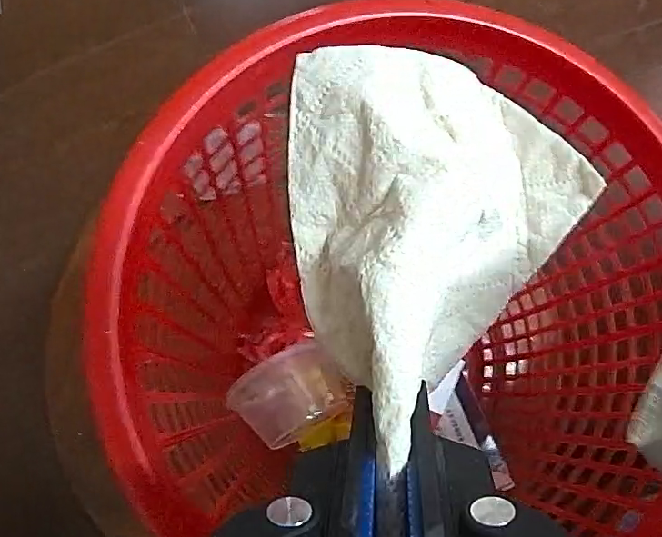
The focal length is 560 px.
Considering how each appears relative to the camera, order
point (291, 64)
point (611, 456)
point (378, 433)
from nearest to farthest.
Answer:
point (378, 433)
point (291, 64)
point (611, 456)

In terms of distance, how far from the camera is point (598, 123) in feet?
0.601

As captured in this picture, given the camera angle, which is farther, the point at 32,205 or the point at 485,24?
the point at 32,205

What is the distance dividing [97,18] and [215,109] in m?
0.802

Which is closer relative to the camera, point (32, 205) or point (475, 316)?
point (475, 316)

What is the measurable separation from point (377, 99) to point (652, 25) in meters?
1.132

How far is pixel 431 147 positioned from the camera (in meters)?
0.113

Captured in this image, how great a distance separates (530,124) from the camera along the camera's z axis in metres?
0.111

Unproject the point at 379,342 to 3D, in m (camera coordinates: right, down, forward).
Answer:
(0.008, 0.013, 0.098)

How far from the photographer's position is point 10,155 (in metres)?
0.688

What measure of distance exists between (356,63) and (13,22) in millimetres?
905

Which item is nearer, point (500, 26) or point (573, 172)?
point (573, 172)

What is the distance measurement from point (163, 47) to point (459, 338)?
2.627ft

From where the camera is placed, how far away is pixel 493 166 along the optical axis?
11.1cm

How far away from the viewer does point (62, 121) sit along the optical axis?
28.06 inches

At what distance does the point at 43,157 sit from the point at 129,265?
683 mm

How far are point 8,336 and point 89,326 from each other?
0.619 meters

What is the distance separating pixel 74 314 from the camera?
0.296 m

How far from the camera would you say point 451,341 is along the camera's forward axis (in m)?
0.109

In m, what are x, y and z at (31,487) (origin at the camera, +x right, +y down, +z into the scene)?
(-0.373, 0.265, 0.579)

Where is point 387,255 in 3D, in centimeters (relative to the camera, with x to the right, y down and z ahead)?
(1.0, -0.2, 10.0)

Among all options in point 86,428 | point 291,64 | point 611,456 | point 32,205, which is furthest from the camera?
point 32,205

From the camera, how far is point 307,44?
0.498 ft
